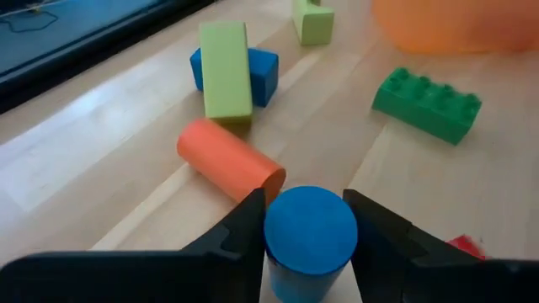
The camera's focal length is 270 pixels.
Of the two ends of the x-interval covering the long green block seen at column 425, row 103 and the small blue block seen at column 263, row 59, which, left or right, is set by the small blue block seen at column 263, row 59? left
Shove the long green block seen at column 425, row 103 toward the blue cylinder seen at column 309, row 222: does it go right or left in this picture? left
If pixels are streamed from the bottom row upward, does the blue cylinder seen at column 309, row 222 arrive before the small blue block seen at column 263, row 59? yes
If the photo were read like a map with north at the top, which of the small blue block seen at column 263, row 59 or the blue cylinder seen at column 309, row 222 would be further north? the small blue block
